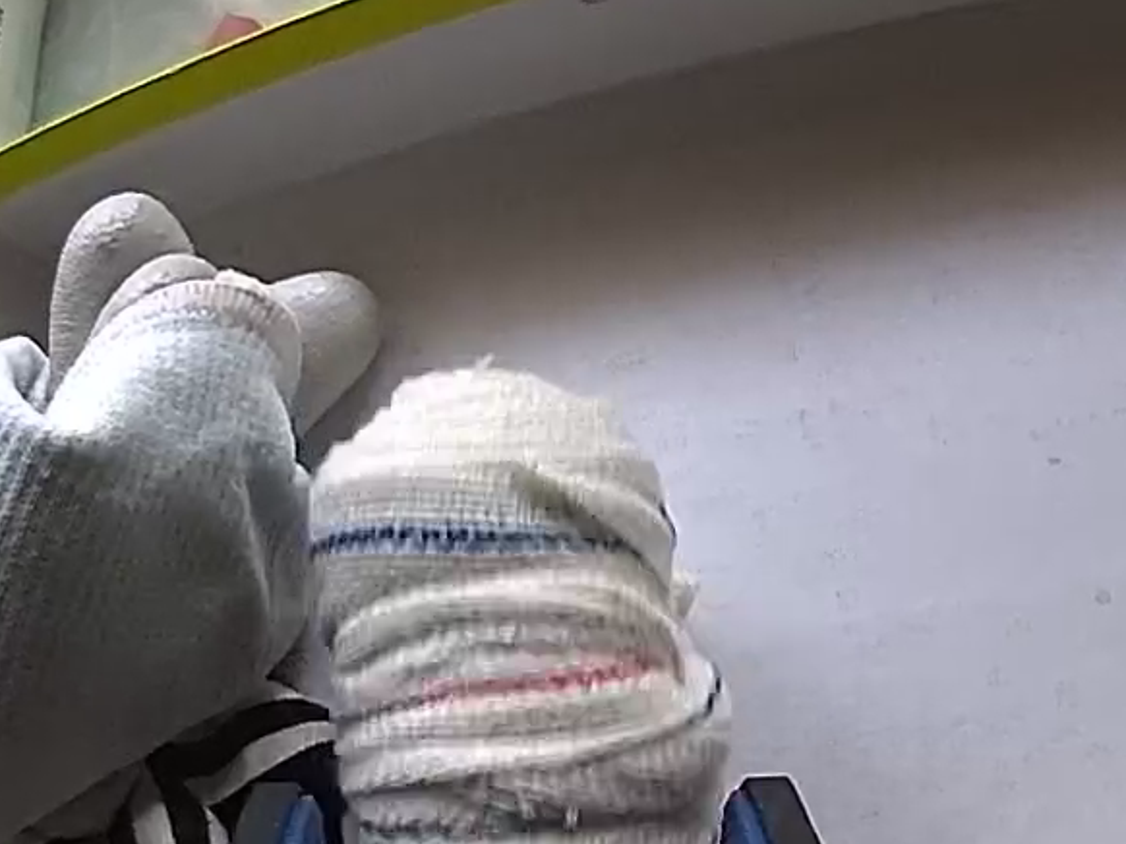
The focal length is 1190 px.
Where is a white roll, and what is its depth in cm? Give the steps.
Pixel: (527, 742)
Opposite edges: (341, 789), (730, 719)
Apparent span = sqrt((730 - 341)^2 + (789 - 719)^2) = 395 px
Physical span ≈ 3.6 cm
Depth = focal length * physical span / apparent span = 1190 * 3.6 / 395 = 10.8 cm
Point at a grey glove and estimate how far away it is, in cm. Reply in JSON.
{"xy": [43, 587], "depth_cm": 12.3}
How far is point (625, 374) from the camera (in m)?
0.162
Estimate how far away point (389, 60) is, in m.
0.162
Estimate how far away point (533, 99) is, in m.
0.173
